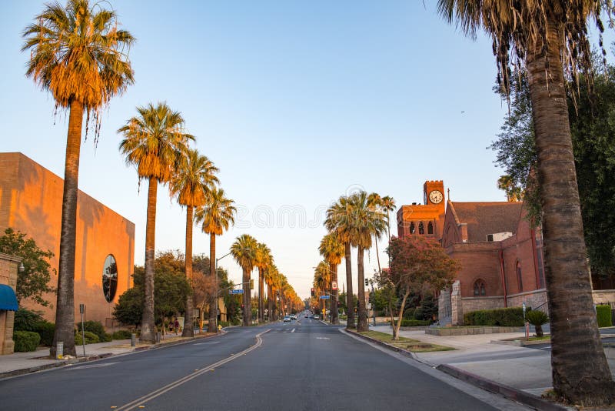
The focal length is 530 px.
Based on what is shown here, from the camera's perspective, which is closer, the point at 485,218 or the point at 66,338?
the point at 66,338

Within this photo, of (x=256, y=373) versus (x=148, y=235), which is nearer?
(x=256, y=373)

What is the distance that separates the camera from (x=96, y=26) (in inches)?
1046

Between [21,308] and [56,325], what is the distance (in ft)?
33.4

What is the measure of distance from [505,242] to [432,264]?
25633mm

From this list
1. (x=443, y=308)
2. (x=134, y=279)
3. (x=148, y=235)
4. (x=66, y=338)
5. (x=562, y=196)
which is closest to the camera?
(x=562, y=196)

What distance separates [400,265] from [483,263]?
2617 centimetres

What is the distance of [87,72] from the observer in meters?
25.7

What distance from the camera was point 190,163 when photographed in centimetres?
4619

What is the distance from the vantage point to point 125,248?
183 ft

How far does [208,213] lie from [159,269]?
11.4 metres

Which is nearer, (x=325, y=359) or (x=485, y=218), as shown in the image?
(x=325, y=359)

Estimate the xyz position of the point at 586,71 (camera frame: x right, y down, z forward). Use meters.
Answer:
(5.96, -2.86, 11.30)

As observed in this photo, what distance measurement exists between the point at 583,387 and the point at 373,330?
42.0m

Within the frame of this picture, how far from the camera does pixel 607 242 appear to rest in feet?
44.6

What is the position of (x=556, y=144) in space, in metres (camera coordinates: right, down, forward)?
(4.74, -1.16, 10.09)

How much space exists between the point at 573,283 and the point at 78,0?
84.9 feet

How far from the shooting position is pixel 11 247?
28.9 metres

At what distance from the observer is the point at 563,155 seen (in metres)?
10.0

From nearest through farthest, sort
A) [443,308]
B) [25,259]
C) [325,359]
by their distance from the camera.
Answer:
1. [325,359]
2. [25,259]
3. [443,308]

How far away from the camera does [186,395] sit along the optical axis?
11117mm

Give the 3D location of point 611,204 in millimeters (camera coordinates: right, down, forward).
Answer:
(7164, -27, 12484)

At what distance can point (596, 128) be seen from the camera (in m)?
12.4
